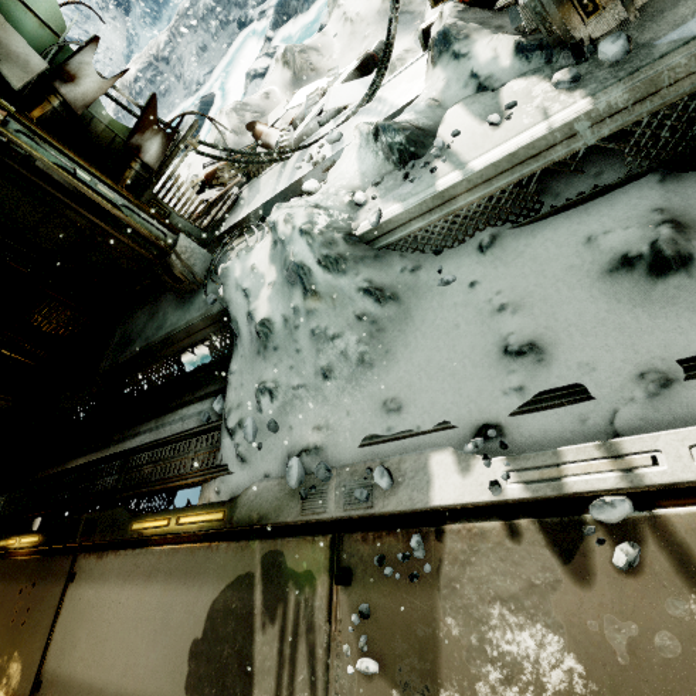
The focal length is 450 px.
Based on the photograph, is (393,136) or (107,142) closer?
(393,136)

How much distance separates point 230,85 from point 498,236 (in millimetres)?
12920

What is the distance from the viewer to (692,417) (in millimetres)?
2052

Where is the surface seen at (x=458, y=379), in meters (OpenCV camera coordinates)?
(0.65, 0.19, 2.78)

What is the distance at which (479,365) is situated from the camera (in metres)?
2.73

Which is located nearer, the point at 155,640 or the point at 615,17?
the point at 615,17

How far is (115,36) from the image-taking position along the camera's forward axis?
25.9 meters

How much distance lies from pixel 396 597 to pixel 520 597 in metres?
0.65

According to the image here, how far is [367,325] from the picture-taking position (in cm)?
323

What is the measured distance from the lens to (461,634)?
217cm

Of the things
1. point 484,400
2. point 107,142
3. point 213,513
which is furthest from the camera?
point 107,142

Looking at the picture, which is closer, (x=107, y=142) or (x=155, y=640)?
(x=155, y=640)

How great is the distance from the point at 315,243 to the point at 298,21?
10246mm

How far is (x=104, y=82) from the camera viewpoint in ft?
13.2

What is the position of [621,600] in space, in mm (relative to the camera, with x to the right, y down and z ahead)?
(1094, 1019, 1896)

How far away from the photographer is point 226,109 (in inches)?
264

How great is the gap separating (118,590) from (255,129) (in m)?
5.49

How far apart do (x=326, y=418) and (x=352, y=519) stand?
2.38 feet

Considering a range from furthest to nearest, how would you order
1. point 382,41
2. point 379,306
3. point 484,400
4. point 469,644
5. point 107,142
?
point 382,41 → point 107,142 → point 379,306 → point 484,400 → point 469,644

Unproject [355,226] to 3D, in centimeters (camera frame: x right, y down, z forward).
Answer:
(4, -91, 344)

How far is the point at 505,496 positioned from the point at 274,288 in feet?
7.62

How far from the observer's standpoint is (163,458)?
444 centimetres

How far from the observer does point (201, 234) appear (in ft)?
16.3
